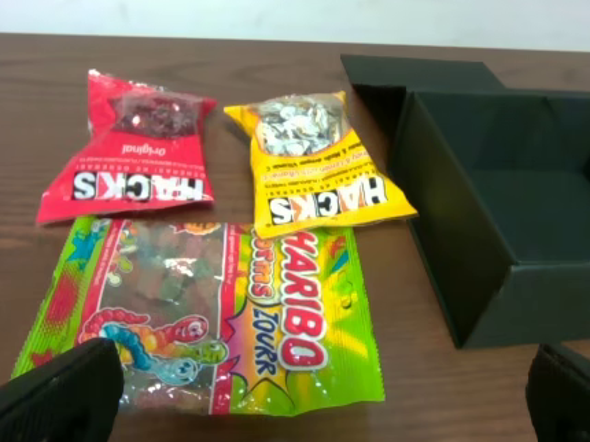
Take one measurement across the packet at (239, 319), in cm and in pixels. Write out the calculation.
Physical size ≈ 17.9 cm
Edge pixels: (40, 311), (370, 325)
Size in the image = √((370 − 40)² + (325 − 311)²) = 330 px
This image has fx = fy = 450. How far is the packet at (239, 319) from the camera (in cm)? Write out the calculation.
Depth = focal length × physical size / size in the image = 450 × 17.9 / 330 = 24.4 cm
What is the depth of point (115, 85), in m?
0.379
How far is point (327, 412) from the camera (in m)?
0.234
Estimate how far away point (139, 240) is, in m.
0.276
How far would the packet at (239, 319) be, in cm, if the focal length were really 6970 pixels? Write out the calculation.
Depth = focal length × physical size / size in the image = 6970 × 17.9 / 330 = 378.1 cm
